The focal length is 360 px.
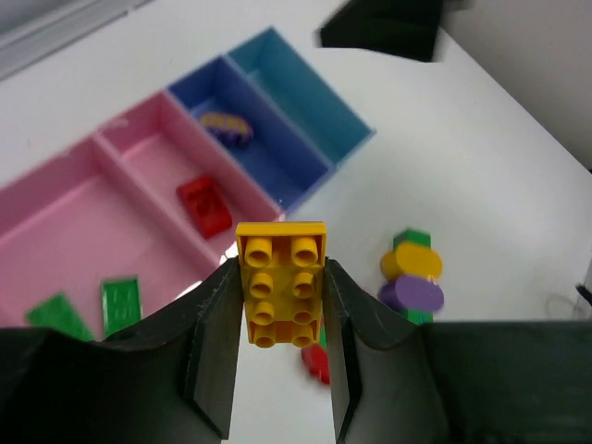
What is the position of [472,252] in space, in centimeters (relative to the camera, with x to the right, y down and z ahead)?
(23.2, 4.1, 48.4)

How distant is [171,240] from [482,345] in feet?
1.173

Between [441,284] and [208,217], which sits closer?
[208,217]

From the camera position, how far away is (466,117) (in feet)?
1.839

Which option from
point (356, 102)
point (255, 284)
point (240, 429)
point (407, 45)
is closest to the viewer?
point (255, 284)

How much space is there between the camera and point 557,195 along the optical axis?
57.6cm

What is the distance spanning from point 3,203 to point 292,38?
39.0 cm

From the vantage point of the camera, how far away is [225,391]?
10.6cm

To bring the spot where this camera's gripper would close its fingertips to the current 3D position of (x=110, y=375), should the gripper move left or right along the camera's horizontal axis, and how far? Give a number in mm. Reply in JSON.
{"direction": "left", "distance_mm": 18}

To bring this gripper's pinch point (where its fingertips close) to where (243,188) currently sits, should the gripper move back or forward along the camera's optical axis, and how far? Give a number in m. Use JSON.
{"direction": "forward", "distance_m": 0.200}

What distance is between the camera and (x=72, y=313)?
1.017ft

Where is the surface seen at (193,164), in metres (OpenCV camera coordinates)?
(-0.114, -0.063, 0.390)

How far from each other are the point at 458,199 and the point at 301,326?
0.425 metres

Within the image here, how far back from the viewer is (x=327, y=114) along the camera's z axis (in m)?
0.425

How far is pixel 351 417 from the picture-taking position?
0.251 ft

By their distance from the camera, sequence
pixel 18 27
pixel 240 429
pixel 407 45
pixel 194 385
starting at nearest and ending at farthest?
pixel 194 385 < pixel 407 45 < pixel 240 429 < pixel 18 27

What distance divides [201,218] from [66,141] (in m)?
0.158

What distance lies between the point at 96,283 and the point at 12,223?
0.087 m

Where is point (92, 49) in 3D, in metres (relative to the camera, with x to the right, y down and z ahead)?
(-0.230, -0.191, 0.397)

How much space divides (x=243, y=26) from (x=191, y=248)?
1.046ft

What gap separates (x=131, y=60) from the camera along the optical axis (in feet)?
1.342

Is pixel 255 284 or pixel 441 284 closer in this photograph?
pixel 255 284

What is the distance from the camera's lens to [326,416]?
0.363 meters

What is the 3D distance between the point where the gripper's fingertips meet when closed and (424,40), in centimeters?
16.9

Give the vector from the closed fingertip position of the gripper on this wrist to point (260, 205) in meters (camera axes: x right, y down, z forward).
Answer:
(-0.031, -0.034, 0.201)

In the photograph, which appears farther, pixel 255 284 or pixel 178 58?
pixel 178 58

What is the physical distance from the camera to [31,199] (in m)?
0.308
